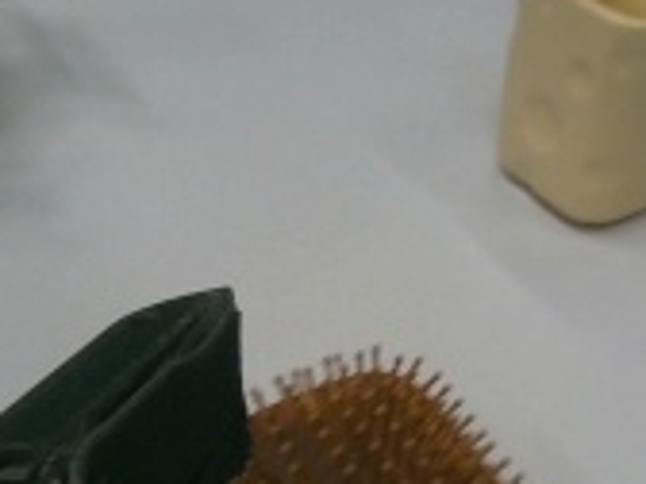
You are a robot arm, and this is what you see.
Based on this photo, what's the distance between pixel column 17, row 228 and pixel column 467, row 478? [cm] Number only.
24.5
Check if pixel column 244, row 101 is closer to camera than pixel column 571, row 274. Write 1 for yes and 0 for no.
0
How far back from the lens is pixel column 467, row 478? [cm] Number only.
25.5
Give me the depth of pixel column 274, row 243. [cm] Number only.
39.4
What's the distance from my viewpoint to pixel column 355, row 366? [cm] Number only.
32.8
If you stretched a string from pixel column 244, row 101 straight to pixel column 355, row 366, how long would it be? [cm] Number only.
21.8
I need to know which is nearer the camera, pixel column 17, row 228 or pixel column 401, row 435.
pixel column 401, row 435
